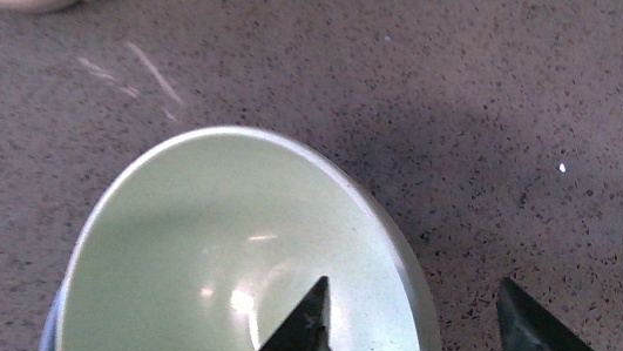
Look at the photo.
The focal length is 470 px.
**Does the direction the gripper faces take it within 36 millimeters of the green bowl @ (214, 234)?**
no

**40 millimeters forward along the gripper axis — would that still leave it short of the green bowl?**
yes

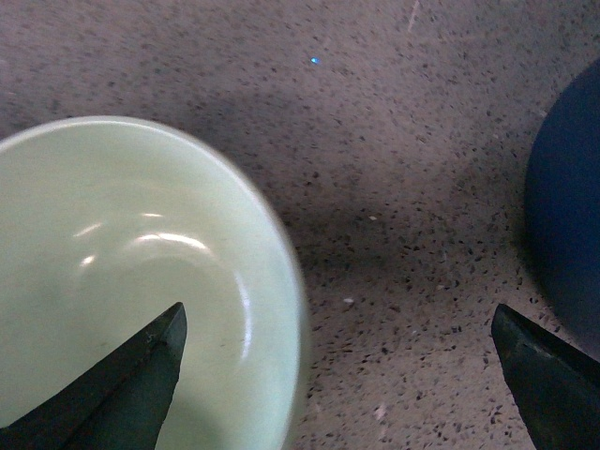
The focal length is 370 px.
**20 millimeters forward along the gripper axis — would that still leave it short of the green bowl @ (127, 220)?**
yes

